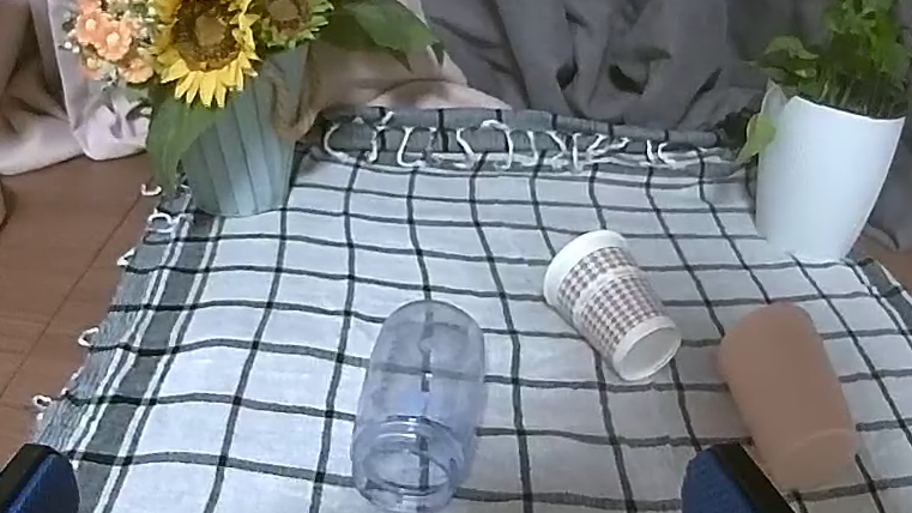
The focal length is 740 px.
Prompt: On the horizontal interval spanning the centers of the white patterned paper cup at (611, 303) and the sunflower vase, which end, left or right, is the white patterned paper cup at (611, 303) at?
Response: right

Prompt: Is this statement true or false: the sunflower vase is not to the left of the beige cup at (791, 393)?
Response: false

Prompt: Rotate the picture 90 degrees clockwise: which edge, bottom or top, is the beige cup at (791, 393) now closer to?
Response: bottom

